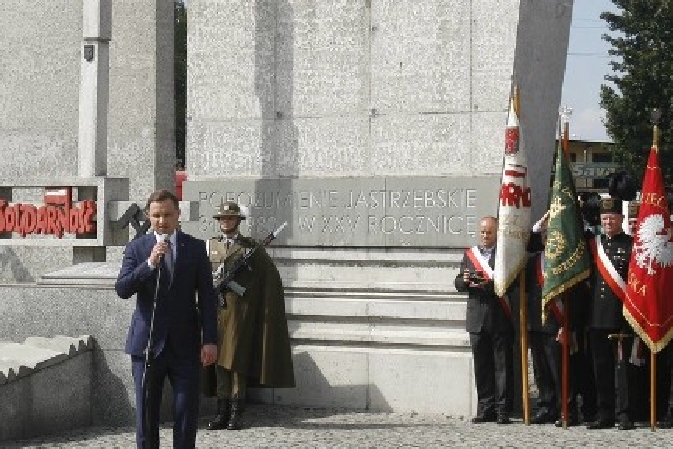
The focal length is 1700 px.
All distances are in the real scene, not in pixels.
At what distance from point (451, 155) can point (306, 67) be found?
1.53 m

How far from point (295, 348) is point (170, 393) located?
5.68ft

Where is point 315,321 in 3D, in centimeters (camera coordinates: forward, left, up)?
(1427, 18, -81)

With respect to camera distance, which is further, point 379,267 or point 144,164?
point 144,164

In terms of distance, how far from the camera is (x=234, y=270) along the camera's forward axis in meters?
13.1

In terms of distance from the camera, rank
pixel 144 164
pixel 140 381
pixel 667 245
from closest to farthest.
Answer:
pixel 140 381
pixel 667 245
pixel 144 164

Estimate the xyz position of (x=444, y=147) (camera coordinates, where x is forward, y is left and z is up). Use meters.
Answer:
(13.81, -0.87, 0.63)

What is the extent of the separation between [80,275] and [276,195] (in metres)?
2.05

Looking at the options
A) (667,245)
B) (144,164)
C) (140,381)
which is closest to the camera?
(140,381)

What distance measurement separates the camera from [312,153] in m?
14.4

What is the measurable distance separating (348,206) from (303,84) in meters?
1.12

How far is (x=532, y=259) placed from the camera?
13.2 meters

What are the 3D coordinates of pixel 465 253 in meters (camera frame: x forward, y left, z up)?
(13.55, -1.01, -0.23)

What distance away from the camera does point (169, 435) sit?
11939 millimetres

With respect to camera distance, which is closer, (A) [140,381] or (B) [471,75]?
(A) [140,381]

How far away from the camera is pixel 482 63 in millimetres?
13598

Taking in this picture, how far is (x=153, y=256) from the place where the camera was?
921 cm

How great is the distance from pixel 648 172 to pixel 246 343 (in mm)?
3299

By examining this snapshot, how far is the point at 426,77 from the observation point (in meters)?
13.9

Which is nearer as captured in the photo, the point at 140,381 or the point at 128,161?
the point at 140,381

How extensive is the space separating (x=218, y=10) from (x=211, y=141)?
45.3 inches

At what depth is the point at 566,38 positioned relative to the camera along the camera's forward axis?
1400 centimetres

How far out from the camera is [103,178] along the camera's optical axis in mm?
14226
